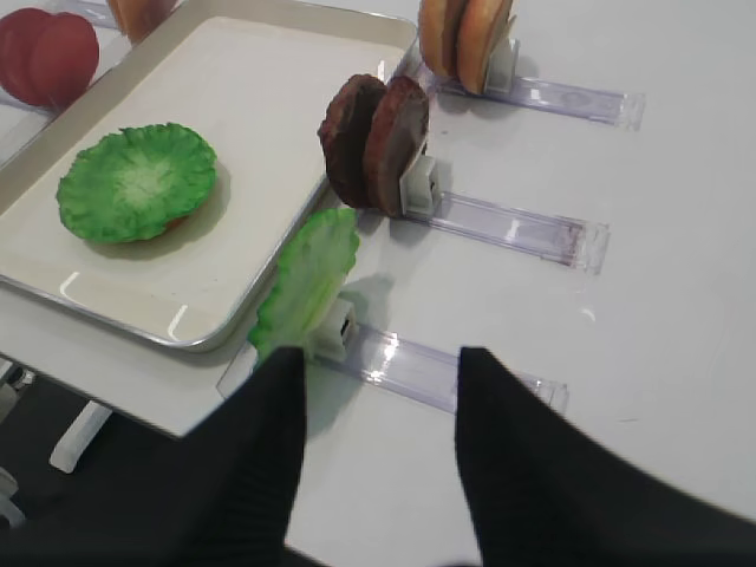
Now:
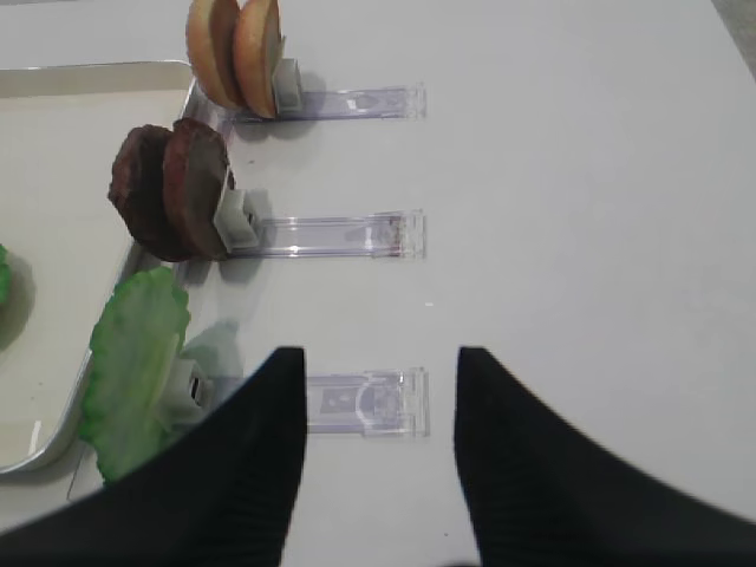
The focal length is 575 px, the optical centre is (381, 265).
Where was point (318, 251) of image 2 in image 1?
[487, 235]
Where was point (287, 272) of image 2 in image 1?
[452, 247]
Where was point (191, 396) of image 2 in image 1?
[340, 334]
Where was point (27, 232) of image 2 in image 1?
[235, 145]
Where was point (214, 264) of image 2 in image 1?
[386, 219]
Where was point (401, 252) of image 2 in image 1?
[572, 262]
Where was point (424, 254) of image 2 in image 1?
[596, 270]
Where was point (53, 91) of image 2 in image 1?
[286, 24]
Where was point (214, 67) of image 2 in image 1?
[440, 33]
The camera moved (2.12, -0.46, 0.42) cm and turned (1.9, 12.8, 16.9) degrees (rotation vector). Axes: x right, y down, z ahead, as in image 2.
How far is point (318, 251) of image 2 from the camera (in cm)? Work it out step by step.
In image 1: (487, 235)
Lens distortion: small
With the camera's turn undone = (487, 235) rotated by (-1.9, -12.8, -16.9) degrees = (349, 244)
Parallax in x = 349 - 318 = 31 px
Pixels from centre = 349 - 381 = -32 px
Depth = (focal length × move right - pixels from centre × move ahead) / parallax = (575 × 2.12 - (-32) × 0.42) / 31 = (1219 - (-13.44)) / 31 = 1232.44 / 31 = 39.8 cm
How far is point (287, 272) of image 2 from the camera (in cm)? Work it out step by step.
In image 1: (452, 247)
Lens distortion: small
With the camera's turn undone = (452, 247) rotated by (-1.9, -12.8, -16.9) degrees = (319, 265)
Parallax in x = 319 - 287 = 32 px
Pixels from centre = 319 - 381 = -62 px
Depth = (focal length × move right - pixels from centre × move ahead) / parallax = (575 × 2.12 - (-62) × 0.42) / 32 = (1219 - (-26.04)) / 32 = 1245.04 / 32 = 38.9 cm
